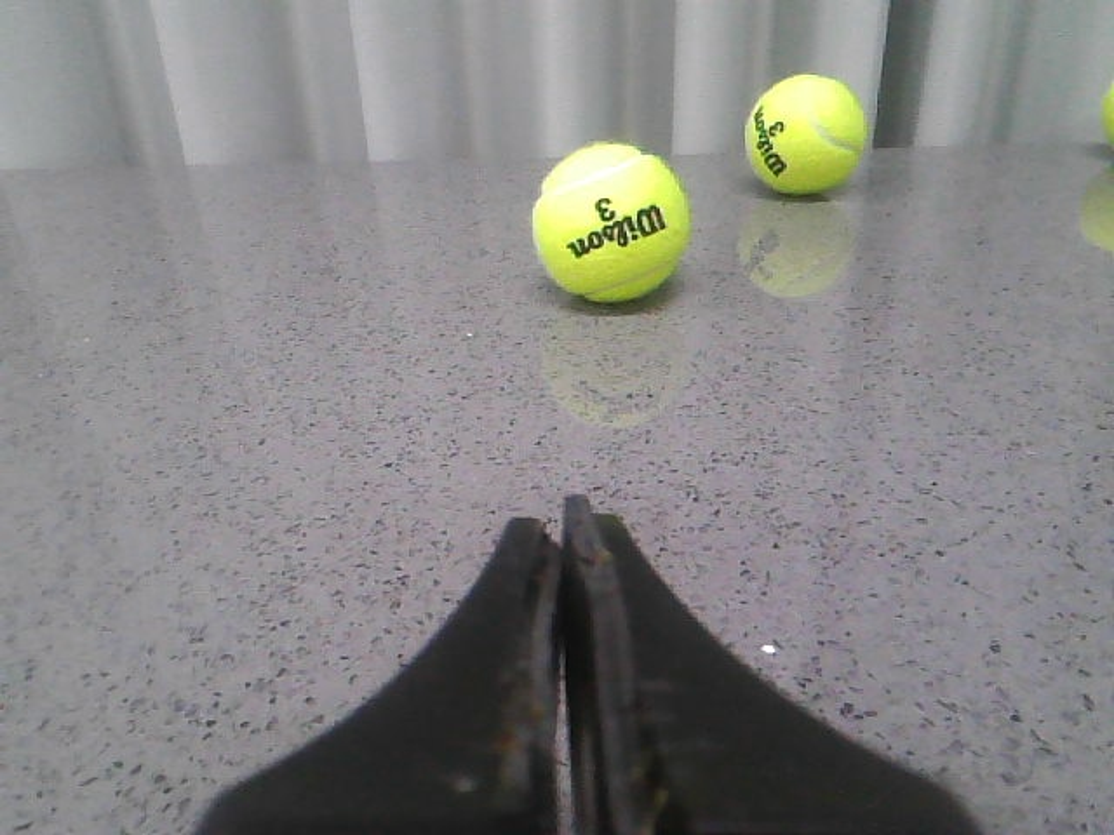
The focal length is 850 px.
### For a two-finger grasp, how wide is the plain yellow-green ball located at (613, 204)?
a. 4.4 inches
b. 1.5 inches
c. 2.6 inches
c.

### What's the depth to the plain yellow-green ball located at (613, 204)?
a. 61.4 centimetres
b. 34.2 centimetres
b.

